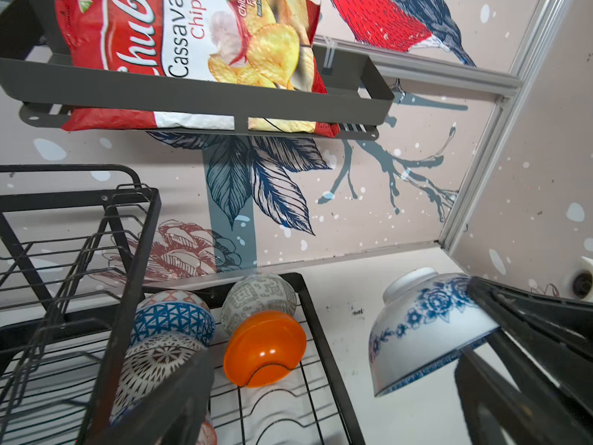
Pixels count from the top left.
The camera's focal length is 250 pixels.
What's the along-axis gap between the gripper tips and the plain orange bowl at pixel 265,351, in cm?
18.5 centimeters.
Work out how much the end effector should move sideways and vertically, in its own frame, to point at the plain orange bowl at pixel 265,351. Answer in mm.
Left: 98 millimeters and down: 245 millimeters.
